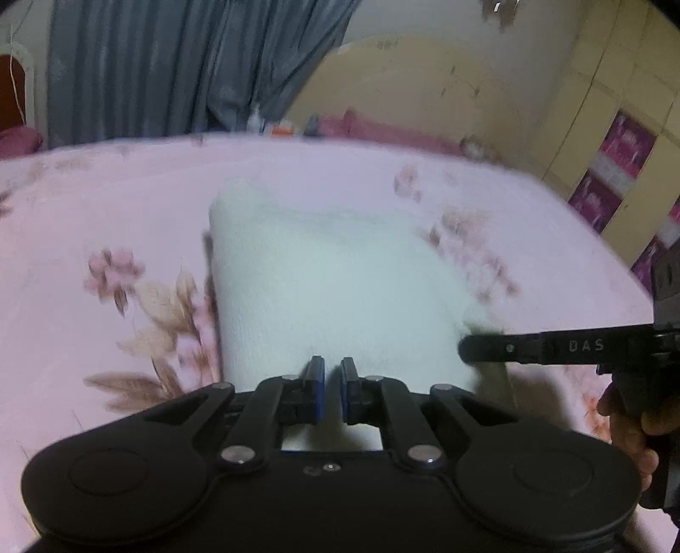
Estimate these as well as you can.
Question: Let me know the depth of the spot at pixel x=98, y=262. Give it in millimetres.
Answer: ~193 millimetres.

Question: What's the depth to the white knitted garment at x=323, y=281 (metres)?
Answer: ~0.192 metres.

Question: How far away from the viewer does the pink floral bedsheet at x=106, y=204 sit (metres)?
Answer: ~0.234 metres.

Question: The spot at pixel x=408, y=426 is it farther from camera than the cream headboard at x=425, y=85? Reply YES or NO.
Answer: NO.

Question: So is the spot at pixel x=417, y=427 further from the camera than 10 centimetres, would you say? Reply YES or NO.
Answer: NO.

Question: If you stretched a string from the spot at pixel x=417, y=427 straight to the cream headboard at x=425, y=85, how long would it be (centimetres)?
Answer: ~189.8 centimetres.

